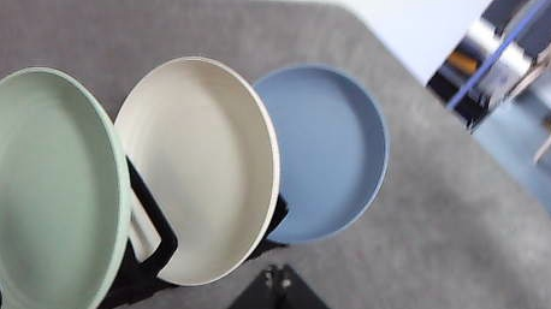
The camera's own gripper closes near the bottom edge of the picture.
> Is the green plate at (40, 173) still farther away than 20 cm along the line the tool tip is pointing? Return a boolean.
True
> Tell me the sideways offset of the green plate relative to the end effector. In cm, please. Just the number. Count right as positive.
-18.2
